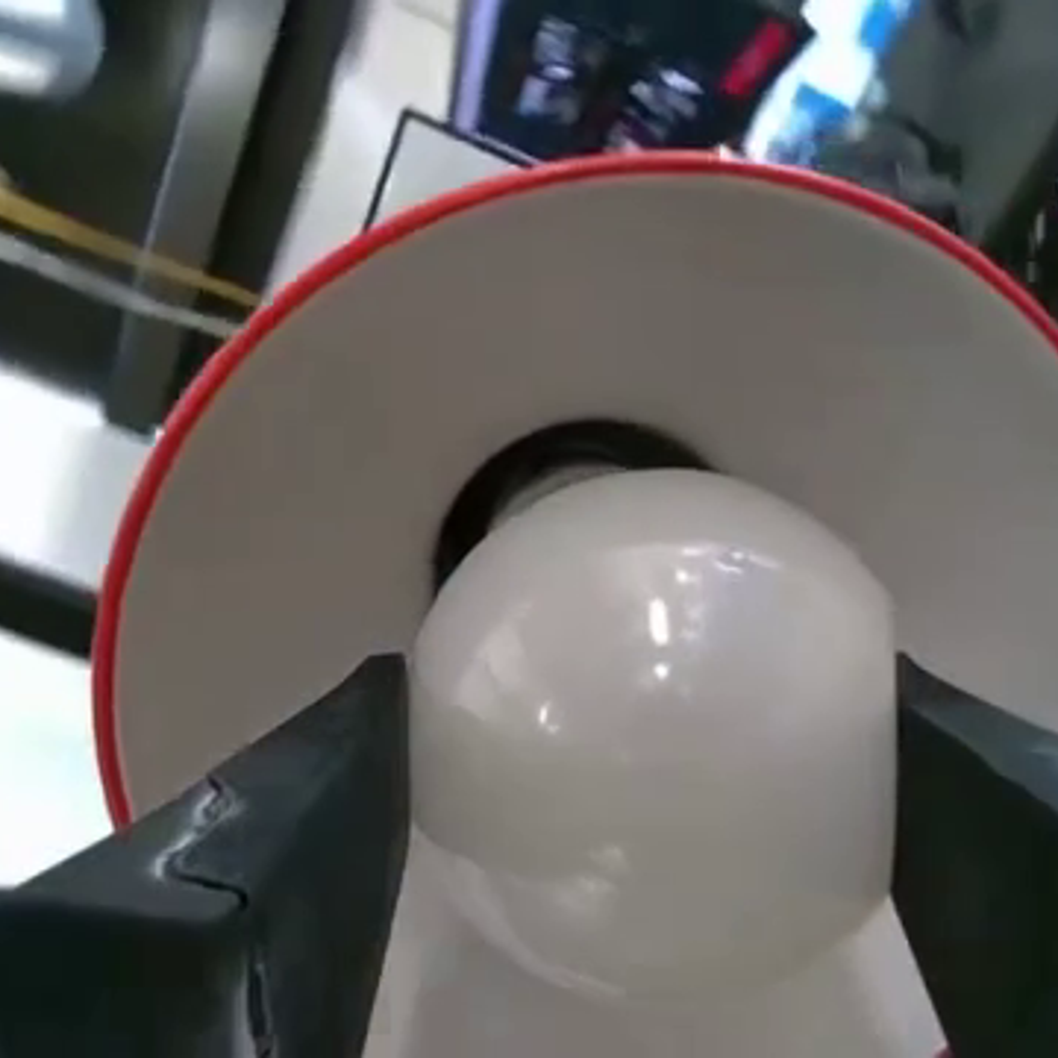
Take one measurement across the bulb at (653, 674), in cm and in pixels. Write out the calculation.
Real size ≈ 5.5 cm
Opposite edges: (653, 471), (653, 997)
Size in pixels = 997 - 471 = 526 px
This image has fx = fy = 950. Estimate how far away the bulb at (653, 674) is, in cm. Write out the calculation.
Depth = focal length × real size / size in pixels = 950 × 5.5 / 526 = 9.9 cm
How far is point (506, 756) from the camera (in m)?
0.095
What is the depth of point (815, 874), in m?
0.093
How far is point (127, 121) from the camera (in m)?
2.824
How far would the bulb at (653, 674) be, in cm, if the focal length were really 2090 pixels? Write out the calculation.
Depth = focal length × real size / size in pixels = 2090 × 5.5 / 526 = 21.9 cm
